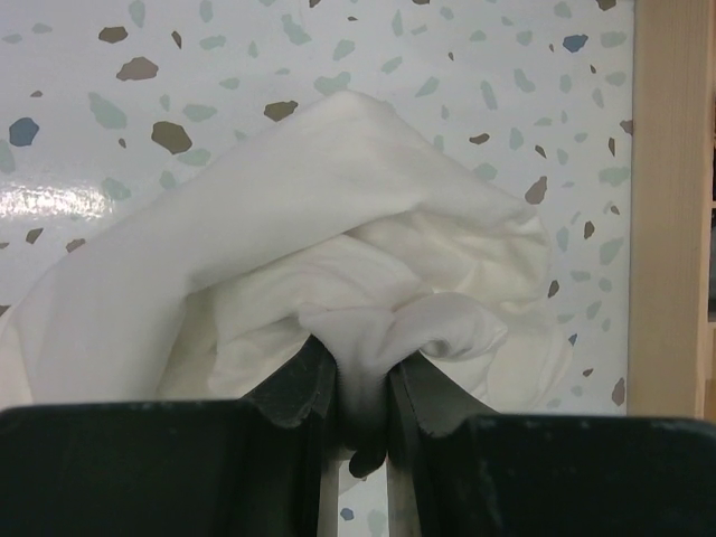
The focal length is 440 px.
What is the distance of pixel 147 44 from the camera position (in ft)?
0.76

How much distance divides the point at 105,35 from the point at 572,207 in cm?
29.8

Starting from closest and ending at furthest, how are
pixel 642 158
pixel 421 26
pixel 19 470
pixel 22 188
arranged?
pixel 19 470
pixel 22 188
pixel 421 26
pixel 642 158

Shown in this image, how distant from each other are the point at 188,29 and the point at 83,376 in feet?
0.61

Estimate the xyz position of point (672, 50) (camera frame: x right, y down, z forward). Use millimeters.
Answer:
(194, -142, 275)

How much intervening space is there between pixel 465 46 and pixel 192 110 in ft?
0.56

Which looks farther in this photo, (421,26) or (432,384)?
(421,26)

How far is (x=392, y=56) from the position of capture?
264 millimetres

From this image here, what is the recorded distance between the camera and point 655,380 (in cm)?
30.0

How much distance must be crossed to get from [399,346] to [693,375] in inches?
10.19

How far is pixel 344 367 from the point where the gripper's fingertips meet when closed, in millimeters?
46

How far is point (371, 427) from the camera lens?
105mm

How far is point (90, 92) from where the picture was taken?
22.8 cm

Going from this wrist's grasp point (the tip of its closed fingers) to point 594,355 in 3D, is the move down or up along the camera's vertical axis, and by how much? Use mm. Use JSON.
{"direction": "down", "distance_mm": 40}

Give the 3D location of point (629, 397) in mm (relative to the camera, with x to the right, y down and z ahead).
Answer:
(194, 91, 323)

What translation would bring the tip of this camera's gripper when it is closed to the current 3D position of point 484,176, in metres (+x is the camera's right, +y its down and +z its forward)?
(0.078, -0.082, 0.135)

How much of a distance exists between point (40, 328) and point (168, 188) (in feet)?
0.31

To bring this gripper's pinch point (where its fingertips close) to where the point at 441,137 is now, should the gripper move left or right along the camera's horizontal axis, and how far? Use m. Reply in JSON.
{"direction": "right", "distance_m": 0.048}

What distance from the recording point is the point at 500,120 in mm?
284

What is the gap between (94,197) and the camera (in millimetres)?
232

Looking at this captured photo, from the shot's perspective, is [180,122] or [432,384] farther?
[180,122]

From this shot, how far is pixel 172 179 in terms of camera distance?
0.790 ft

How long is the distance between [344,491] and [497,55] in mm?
294

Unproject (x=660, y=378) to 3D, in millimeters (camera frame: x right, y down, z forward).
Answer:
(199, 70, 295)

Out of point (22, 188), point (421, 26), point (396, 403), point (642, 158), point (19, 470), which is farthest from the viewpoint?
point (642, 158)

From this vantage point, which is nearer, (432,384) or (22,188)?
(432,384)

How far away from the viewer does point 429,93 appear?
0.889ft
